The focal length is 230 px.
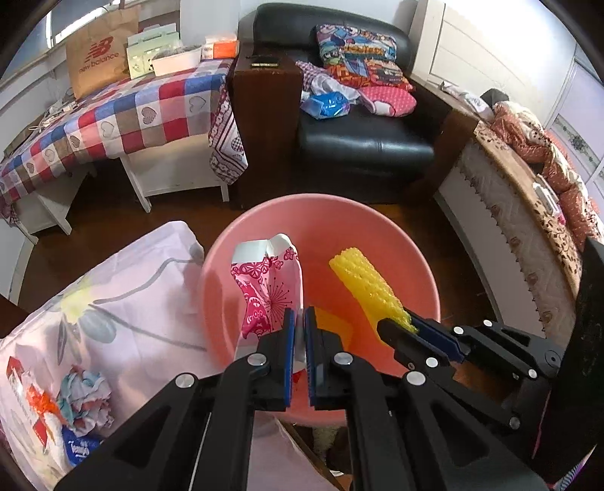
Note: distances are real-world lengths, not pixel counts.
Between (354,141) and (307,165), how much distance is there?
0.172 metres

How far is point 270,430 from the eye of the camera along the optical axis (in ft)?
0.507

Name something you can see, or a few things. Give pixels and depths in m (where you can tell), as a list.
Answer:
- checked-cloth table (113, 113)
- blue tissue pack (79, 449)
- black armchair (362, 143): 0.666 m
- bed (528, 211)
- flowered cloth (124, 302): 0.184 m
- red-and-white pack (26, 388)

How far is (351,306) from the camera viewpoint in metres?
0.351

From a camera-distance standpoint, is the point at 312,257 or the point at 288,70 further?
the point at 288,70

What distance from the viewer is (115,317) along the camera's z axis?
0.579 ft

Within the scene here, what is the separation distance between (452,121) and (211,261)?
902mm

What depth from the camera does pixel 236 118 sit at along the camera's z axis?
53.2 cm

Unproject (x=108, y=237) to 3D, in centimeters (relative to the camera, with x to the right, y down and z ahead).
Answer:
(-82.9, -8.5, 75.2)

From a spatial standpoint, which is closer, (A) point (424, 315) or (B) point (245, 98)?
(A) point (424, 315)

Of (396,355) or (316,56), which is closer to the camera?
(396,355)

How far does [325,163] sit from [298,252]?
1.548 feet

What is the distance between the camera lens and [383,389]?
0.062 metres

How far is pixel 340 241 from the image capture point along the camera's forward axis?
0.297 meters

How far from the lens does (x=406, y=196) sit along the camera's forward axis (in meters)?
0.952

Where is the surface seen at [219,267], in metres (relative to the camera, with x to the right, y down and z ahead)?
(-0.073, 0.010, 0.201)

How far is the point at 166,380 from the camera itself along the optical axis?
163mm

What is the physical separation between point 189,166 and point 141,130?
246mm
